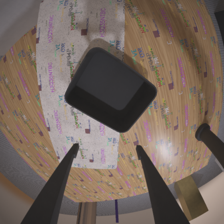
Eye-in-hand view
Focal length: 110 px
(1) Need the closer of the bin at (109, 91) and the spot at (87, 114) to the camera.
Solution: spot at (87, 114)
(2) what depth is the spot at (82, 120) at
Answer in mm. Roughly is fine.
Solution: 360
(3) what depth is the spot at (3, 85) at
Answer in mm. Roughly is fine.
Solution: 288
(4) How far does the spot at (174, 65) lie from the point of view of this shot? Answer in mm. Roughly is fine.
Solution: 289
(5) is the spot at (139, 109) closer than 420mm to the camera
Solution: Yes.
